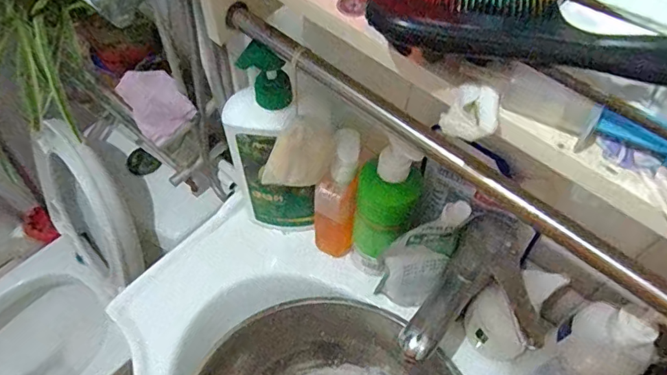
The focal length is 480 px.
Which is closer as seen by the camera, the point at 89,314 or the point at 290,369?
the point at 290,369

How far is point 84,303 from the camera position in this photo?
1.18m

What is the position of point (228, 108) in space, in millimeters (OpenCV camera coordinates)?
(-107, -80, 487)

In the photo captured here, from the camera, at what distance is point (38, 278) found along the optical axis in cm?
109.1

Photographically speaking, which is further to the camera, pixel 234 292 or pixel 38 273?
pixel 38 273

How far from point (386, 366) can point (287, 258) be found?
7.27 inches

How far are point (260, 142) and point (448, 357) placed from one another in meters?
0.32

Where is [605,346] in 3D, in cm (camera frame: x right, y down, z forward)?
(22.0, 12.8, 38.0)

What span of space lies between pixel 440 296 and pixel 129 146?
73.8 cm

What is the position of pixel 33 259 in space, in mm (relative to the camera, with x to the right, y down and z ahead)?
(-681, 163, 1088)

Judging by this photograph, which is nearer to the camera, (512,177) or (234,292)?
(512,177)

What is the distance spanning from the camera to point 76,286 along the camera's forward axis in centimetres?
115.2

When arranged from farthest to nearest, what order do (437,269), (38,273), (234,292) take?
(38,273)
(234,292)
(437,269)

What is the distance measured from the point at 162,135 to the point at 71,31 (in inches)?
9.11

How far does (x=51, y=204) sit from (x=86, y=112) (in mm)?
216

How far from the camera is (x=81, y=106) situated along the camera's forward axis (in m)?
1.06

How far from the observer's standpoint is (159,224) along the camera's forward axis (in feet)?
2.89

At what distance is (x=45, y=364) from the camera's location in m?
1.16

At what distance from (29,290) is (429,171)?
1.03 metres

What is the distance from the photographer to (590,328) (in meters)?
0.39

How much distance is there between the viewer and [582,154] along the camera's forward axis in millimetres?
244

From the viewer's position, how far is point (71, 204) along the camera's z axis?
104.1 centimetres

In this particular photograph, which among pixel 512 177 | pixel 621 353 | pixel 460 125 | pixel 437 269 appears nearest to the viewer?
pixel 460 125
